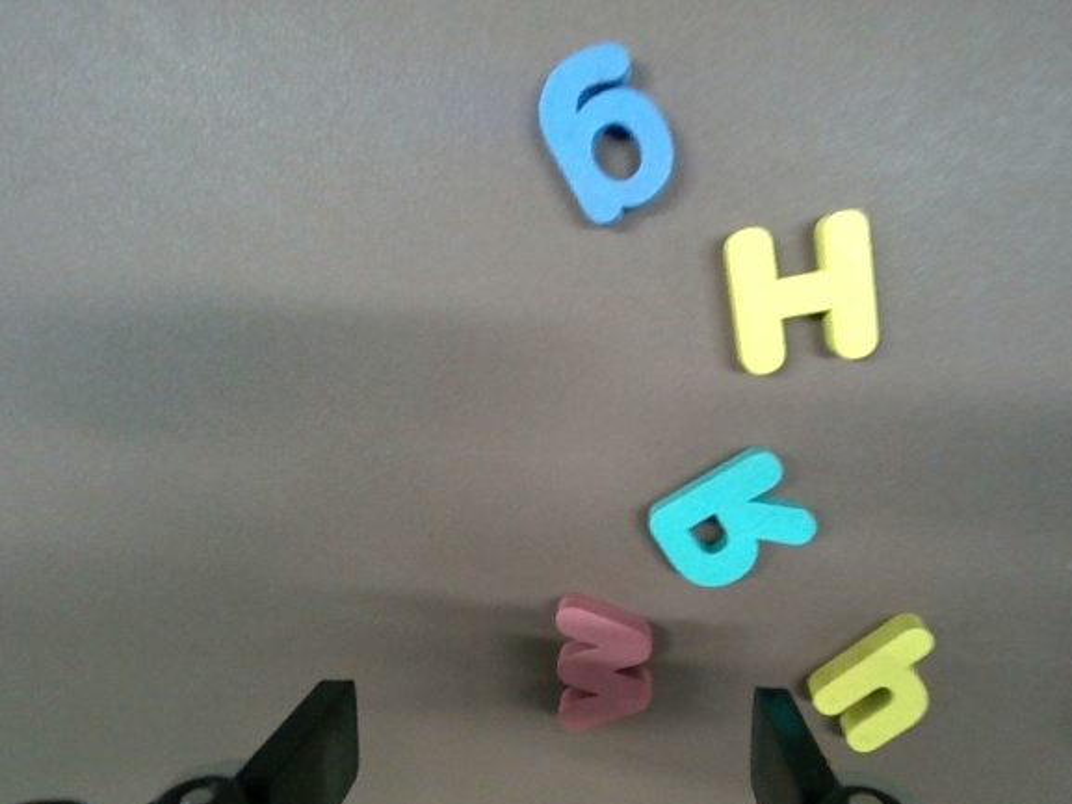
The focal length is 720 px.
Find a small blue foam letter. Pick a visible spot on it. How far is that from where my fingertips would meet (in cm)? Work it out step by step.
Where the fingertips would meet: at (555, 725), depth ~ 16.4 cm
Small blue foam letter: at (588, 101), depth ~ 15.3 cm
Ahead = object depth - fingertip depth = 15.3 - 16.4 = -1.1 cm
Right of the fingertips ~ 0.8 cm
Down from the fingertips ~ -13.7 cm
Distance = sqrt(ahead**2 + right**2 + down**2) = sqrt((-1.1)**2 + 0.8**2 + (-13.7)**2) = 13.8 cm
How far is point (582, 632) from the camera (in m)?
0.180
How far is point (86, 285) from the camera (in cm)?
17.3
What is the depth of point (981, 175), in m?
0.155
